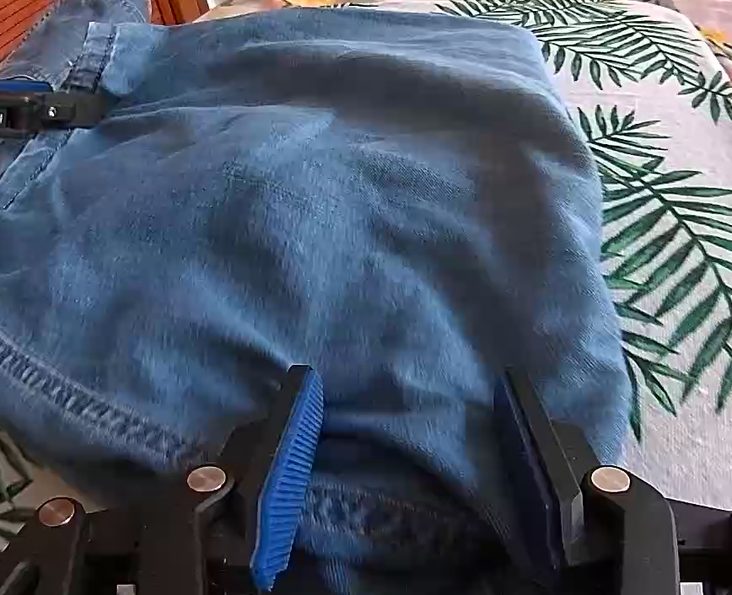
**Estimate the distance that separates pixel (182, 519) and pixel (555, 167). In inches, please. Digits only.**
6.1

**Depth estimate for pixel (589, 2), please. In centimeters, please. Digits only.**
37.8

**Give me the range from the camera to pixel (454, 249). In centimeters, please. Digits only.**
15.7

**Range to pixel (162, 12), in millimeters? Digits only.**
1288

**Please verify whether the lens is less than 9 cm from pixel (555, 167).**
Nope.

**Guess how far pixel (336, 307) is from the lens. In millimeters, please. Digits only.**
148

